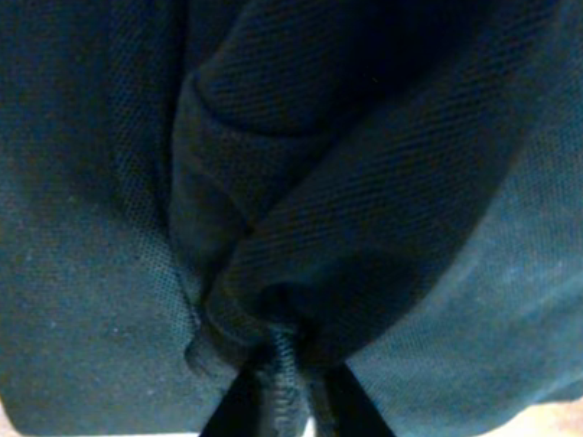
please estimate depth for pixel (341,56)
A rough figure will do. Estimated at 9 cm.
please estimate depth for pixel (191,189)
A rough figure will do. Estimated at 10 cm.
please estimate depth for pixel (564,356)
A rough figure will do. Estimated at 14 cm.
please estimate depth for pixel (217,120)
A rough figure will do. Estimated at 9 cm.
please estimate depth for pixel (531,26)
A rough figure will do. Estimated at 8 cm.
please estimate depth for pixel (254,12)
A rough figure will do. Estimated at 8 cm.
